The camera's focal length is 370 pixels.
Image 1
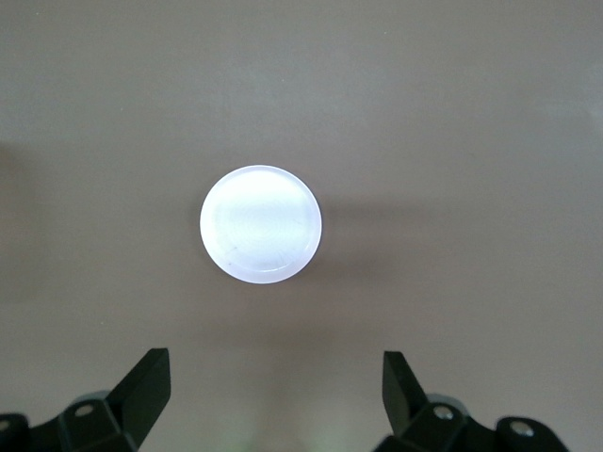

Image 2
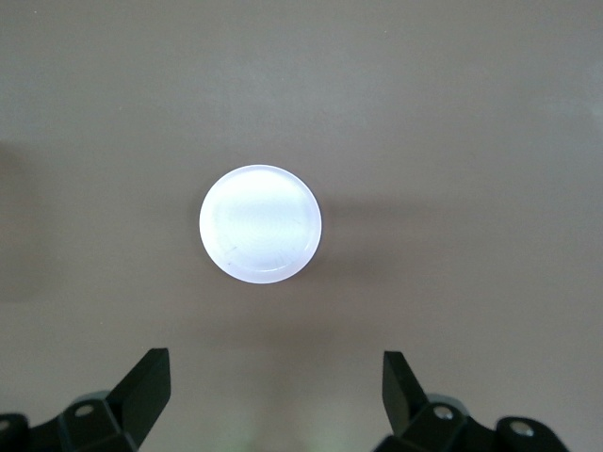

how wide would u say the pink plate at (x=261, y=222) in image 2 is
18.5 centimeters
